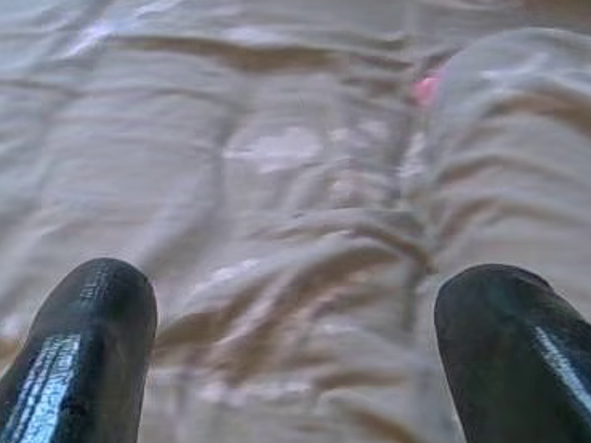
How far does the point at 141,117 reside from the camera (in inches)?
20.81

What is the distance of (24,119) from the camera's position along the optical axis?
1.680 feet

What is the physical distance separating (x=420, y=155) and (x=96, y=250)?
0.843 ft

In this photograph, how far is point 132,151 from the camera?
50.0 centimetres

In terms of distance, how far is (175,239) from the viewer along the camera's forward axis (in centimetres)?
44.0

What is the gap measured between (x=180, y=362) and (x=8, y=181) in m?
0.202

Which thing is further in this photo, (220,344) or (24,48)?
(24,48)

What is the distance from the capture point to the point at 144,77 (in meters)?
0.564

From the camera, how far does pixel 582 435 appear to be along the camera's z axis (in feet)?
0.216

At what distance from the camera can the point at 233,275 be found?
42.1cm

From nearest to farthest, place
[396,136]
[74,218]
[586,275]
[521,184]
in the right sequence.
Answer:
[586,275] < [521,184] < [74,218] < [396,136]

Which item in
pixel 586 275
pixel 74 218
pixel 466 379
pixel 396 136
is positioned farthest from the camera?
pixel 396 136

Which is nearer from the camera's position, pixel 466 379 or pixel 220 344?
pixel 466 379

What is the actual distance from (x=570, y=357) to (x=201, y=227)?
0.390 metres

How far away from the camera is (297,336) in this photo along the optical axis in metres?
0.394

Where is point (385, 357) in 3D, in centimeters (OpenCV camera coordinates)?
(5.4, 8.3, 39.1)

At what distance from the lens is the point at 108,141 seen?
50.4cm

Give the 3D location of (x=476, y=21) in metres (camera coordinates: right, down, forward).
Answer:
(0.179, -0.198, 0.668)

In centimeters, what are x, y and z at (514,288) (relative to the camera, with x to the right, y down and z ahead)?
(3.0, 0.9, 9.0)

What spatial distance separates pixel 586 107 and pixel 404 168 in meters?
0.151

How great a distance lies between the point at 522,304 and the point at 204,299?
334 mm

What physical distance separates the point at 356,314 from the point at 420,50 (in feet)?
1.029

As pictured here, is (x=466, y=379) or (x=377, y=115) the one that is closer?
(x=466, y=379)
